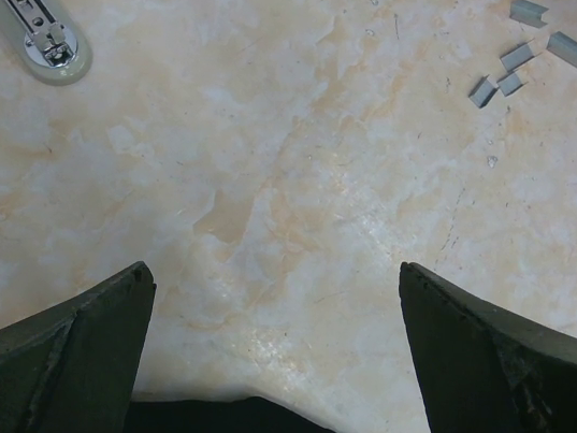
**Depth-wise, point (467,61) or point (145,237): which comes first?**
point (145,237)

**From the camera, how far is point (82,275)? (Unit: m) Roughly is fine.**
0.24

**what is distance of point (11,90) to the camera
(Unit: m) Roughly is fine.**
0.24

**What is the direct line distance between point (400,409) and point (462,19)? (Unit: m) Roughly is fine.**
0.28

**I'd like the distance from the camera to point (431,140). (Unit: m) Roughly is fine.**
0.30

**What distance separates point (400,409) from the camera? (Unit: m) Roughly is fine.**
0.28

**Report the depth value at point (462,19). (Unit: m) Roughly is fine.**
0.32

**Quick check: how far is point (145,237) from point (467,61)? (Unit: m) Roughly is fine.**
0.26

